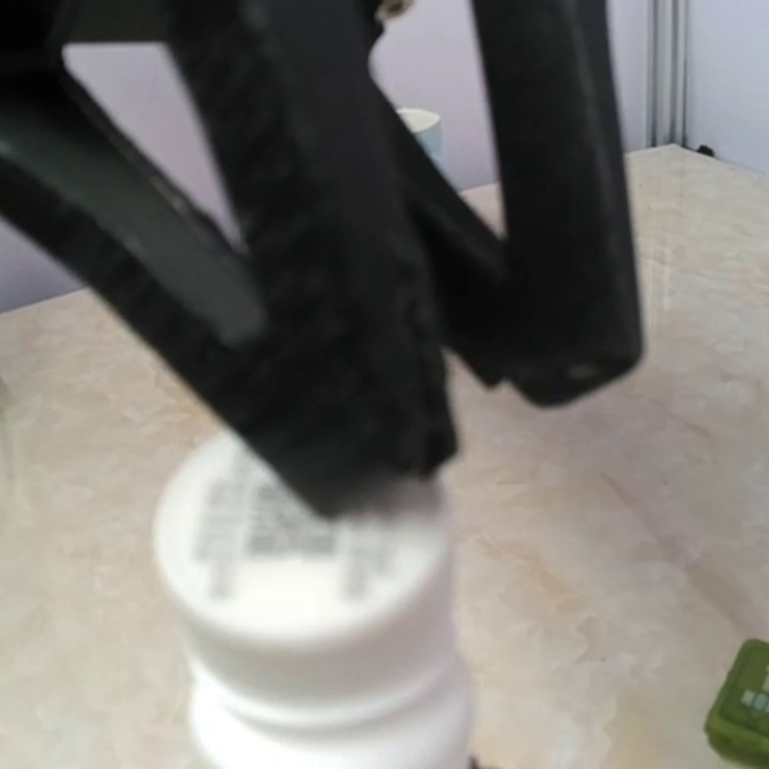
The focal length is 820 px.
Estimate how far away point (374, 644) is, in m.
0.061
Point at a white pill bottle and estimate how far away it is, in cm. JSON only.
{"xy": [319, 640], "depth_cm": 5.9}
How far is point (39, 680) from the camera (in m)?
0.311
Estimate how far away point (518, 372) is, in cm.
8.7
